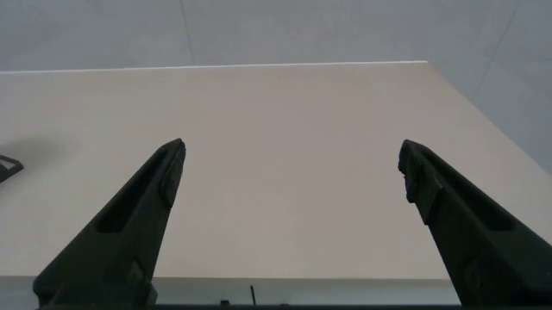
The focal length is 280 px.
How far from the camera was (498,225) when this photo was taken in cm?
7.8

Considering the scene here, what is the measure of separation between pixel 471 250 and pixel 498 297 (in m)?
0.013

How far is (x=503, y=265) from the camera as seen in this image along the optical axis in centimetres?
6.5

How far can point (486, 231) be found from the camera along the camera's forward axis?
7.3 cm

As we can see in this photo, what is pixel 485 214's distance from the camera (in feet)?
0.267

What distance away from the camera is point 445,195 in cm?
9.0

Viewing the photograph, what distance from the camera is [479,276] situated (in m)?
0.074

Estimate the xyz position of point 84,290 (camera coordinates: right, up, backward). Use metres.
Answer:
(-0.039, -0.028, -0.058)

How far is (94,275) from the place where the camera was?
0.061 metres

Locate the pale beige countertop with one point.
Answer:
(285, 198)

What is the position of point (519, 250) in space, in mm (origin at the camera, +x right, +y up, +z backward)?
(59, -23, -67)

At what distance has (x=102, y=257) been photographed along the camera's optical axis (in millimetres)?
66
